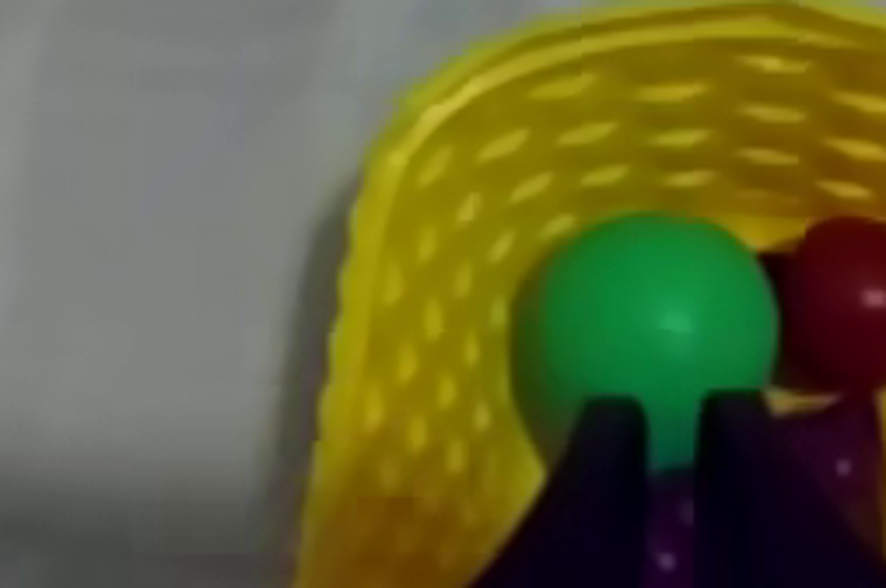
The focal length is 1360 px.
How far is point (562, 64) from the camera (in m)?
0.335
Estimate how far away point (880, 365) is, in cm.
36.6
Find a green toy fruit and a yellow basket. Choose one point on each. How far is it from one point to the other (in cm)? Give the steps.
Green toy fruit: at (649, 302), depth ≈ 34.5 cm
Yellow basket: at (765, 117), depth ≈ 35.7 cm
Offset in the image plane ≈ 5.6 cm
Depth offset = 35.7 - 34.5 = 1.2 cm
Total distance = √(offset in the image plane² + depth offset²) = √(5.6² + 1.2²) = 5.7 cm
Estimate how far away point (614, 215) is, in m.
0.369
